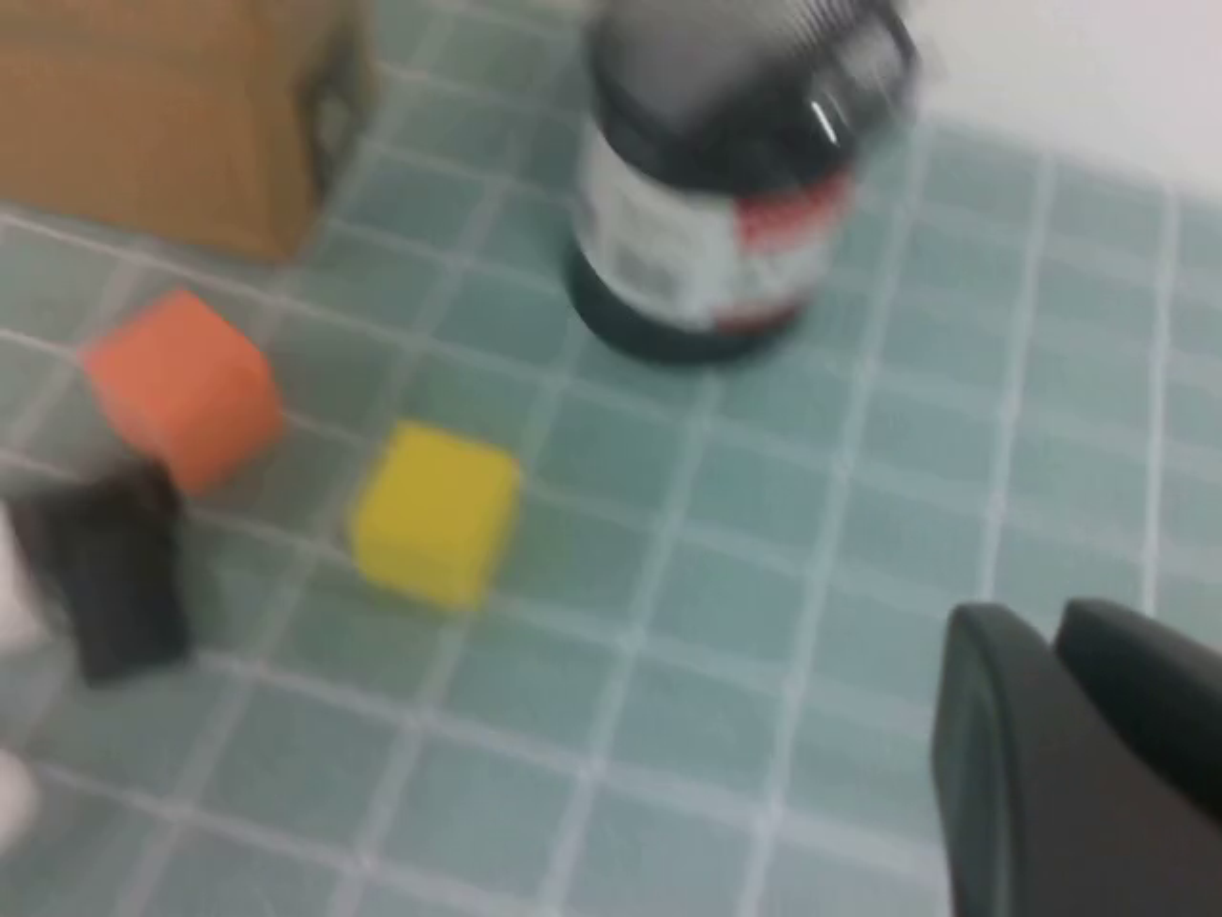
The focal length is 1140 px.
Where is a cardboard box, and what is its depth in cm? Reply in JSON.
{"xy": [197, 123], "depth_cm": 40.8}
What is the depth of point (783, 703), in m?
0.359
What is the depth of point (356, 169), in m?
0.503
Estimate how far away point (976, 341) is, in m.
0.475
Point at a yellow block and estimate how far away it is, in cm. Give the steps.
Position in the image: (440, 539)
Opposite edges: (408, 592), (459, 438)
Size in pixels = √((459 - 408)² + (592 - 438)²) = 162 px
Real size ≈ 5.1 cm
Distance = focal length · real size / size in pixels = 1140 · 5.1 / 162 = 35.9 cm
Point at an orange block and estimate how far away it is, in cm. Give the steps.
Position in the image: (184, 386)
Opposite edges: (120, 437), (253, 346)
Size in pixels = √((253 - 120)² + (437 - 346)²) = 161 px
Real size ≈ 5.3 cm
Distance = focal length · real size / size in pixels = 1140 · 5.3 / 161 = 37.5 cm
